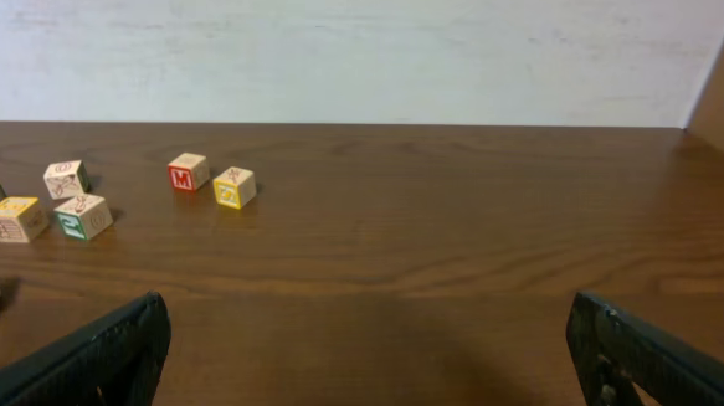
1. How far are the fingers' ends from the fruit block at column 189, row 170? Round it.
38 centimeters
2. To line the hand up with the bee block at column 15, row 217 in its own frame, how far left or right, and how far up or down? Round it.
31 centimeters to the left / 10 centimeters down
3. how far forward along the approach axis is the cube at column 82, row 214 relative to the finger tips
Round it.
24 centimeters
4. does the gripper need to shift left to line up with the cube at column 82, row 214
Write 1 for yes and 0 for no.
1
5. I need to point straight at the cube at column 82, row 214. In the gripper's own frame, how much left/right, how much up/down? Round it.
25 centimeters to the left / 10 centimeters down
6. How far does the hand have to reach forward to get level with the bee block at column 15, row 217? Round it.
23 centimeters
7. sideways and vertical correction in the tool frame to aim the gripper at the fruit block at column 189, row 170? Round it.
18 centimeters to the left / 10 centimeters down
